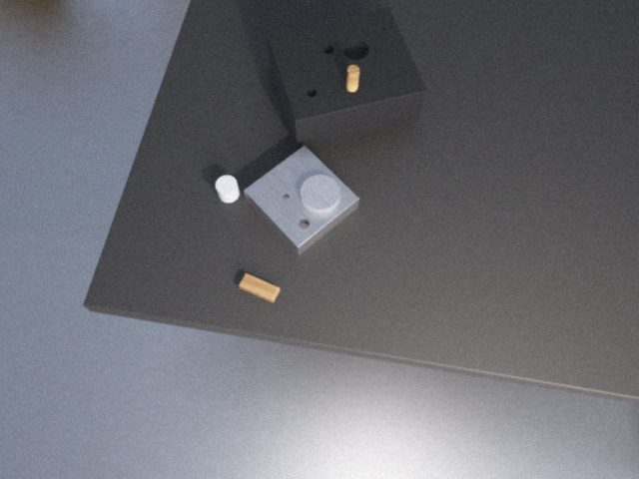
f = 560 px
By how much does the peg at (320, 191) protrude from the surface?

Approximately 1.0cm.

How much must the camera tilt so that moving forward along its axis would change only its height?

Approximately 24 degrees.

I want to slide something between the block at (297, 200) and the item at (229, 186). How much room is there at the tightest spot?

Approximately 1.2cm.

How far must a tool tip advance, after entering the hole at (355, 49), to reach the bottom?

Approximately 1.5cm.

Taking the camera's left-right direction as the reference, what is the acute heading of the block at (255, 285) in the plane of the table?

Approximately 24 degrees.

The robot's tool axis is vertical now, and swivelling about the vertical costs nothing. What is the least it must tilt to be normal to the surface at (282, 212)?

Approximately 0 degrees.

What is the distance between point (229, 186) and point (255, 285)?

Approximately 14.4cm.

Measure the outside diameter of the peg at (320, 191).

Approximately 5.2cm.

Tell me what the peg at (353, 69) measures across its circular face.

Approximately 1.6cm.

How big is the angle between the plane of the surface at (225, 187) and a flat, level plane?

Approximately 1 degree.

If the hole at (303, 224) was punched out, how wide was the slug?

Approximately 1.4cm.

